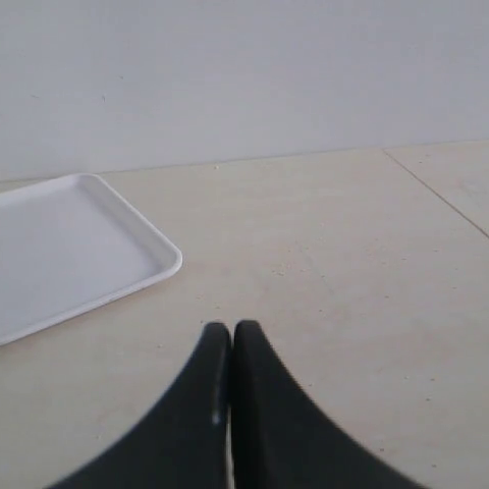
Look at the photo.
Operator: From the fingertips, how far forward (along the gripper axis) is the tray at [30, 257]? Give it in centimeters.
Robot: 35.9
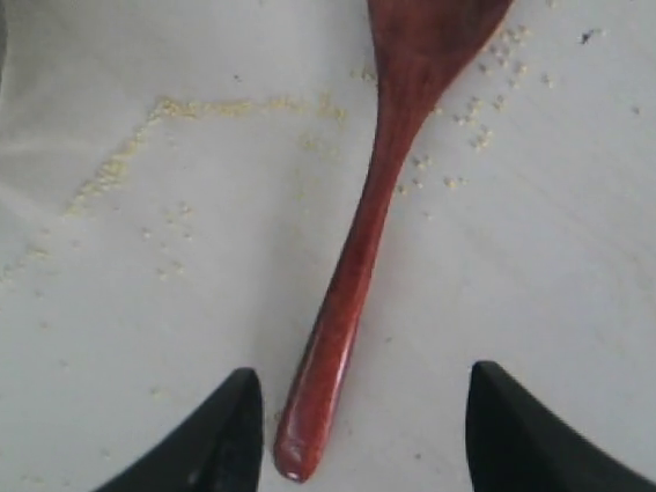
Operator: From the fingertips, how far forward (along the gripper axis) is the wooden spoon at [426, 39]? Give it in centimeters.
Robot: 6.7
